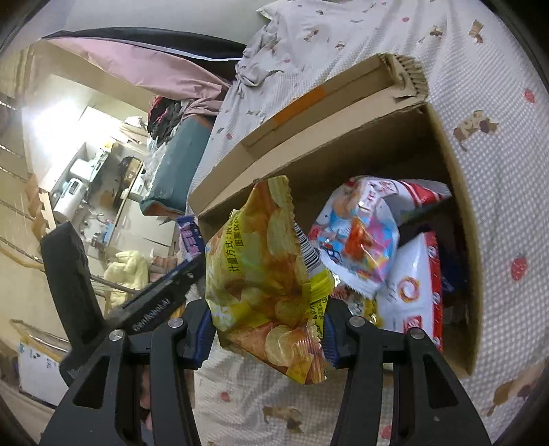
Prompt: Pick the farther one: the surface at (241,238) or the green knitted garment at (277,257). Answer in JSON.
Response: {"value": null}

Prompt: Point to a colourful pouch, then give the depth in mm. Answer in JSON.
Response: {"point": [357, 240], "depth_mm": 116}

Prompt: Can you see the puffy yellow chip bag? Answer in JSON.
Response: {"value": true}

